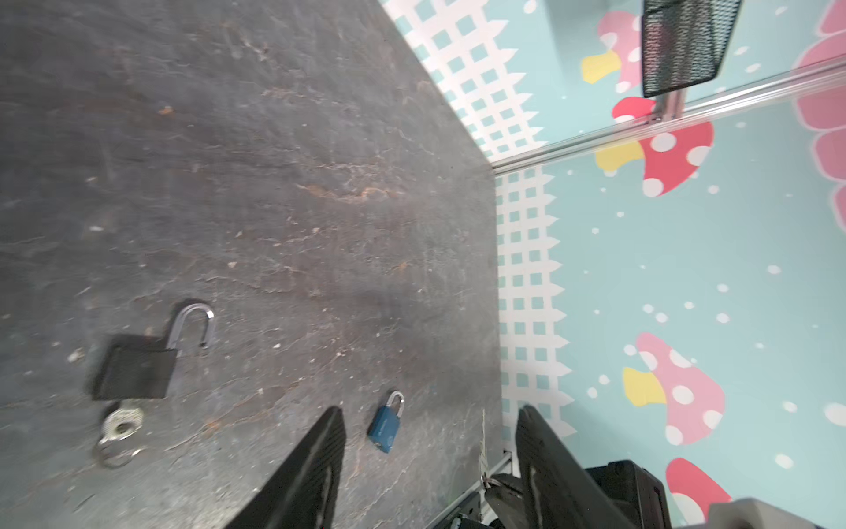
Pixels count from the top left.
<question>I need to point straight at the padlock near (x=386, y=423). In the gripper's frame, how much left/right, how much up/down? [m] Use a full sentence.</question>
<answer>To line the gripper up with the padlock near (x=386, y=423) in its own frame, it should move 0.047 m to the left and 0.234 m down.</answer>
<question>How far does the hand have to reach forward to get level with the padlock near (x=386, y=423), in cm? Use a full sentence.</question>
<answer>The forward offset of the padlock near (x=386, y=423) from the gripper's fingertips along the approach axis is 16.8 cm.</answer>
